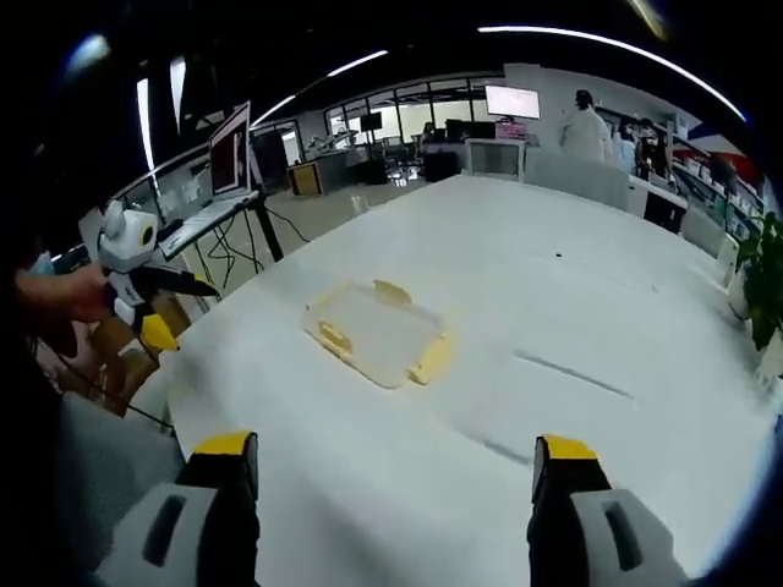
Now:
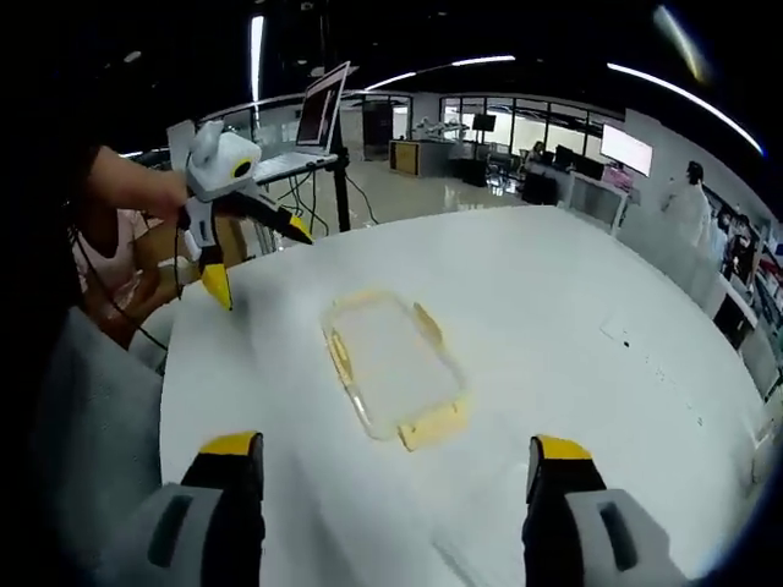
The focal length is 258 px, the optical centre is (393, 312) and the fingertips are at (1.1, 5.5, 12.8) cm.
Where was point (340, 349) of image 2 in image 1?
[333, 332]
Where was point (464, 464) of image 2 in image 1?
[471, 376]
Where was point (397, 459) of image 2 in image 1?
[415, 395]
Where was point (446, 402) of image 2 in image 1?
[434, 337]
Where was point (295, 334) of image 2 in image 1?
[283, 344]
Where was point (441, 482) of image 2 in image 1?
[461, 396]
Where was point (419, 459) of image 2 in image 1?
[433, 387]
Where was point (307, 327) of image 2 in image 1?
[290, 335]
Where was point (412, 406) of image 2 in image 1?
[410, 353]
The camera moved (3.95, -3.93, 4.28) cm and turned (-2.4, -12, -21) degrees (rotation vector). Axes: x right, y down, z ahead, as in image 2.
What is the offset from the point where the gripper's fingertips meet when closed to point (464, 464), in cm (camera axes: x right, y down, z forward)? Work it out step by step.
In image 1: (471, 376)
Lens distortion: too large to triangulate
Estimated depth ≈ 17.9 cm
Right of the camera ≈ 5.8 cm
Down from the camera ≈ 12.4 cm
From the fingertips = (right, down, depth) - fingertips = (5.8, 12.4, 17.9) - (1.1, 5.5, 12.8) = (4.7, 6.9, 5.1) cm
If I closed now, would that point be between the fingertips? no
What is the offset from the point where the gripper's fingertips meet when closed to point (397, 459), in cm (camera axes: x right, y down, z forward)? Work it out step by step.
In image 1: (415, 395)
Lens distortion: too large to triangulate
Estimated depth ≈ 18.4 cm
Right of the camera ≈ 0.3 cm
Down from the camera ≈ 11.8 cm
From the fingertips = (right, down, depth) - fingertips = (0.3, 11.8, 18.4) - (1.1, 5.5, 12.8) = (-0.8, 6.3, 5.6) cm
If I closed now, would that point be between the fingertips? no
